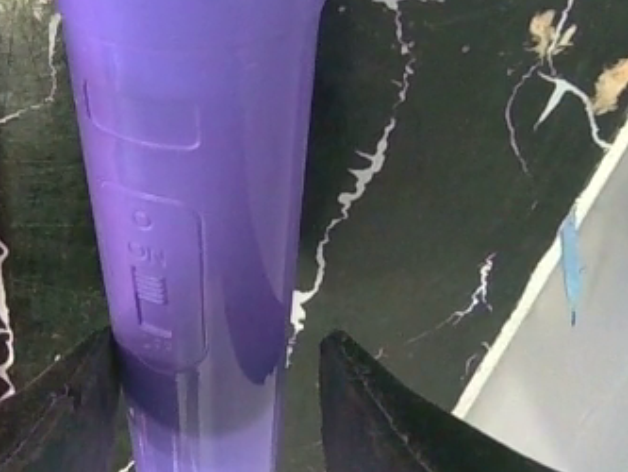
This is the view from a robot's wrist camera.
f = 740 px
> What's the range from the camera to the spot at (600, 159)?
It's about 15.4 centimeters away.
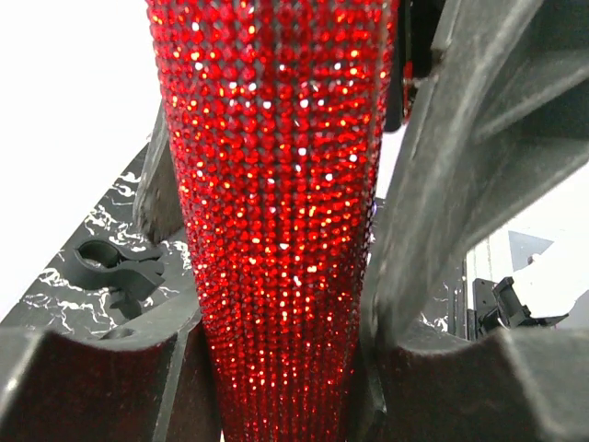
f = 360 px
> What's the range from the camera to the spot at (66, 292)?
It's about 60.5 centimeters away.
